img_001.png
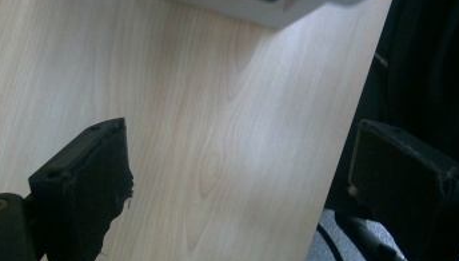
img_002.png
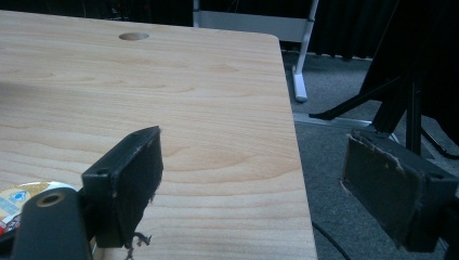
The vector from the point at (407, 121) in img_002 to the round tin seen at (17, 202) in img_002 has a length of 1.17 meters.
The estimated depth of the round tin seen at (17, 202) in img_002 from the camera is 0.11 meters.
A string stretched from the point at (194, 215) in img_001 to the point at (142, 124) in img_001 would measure 0.10 meters.
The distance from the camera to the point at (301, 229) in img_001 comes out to 0.30 meters.
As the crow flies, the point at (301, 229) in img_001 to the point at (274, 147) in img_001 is 0.09 meters.
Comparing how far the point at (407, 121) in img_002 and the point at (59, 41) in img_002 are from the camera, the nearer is the point at (59, 41) in img_002.
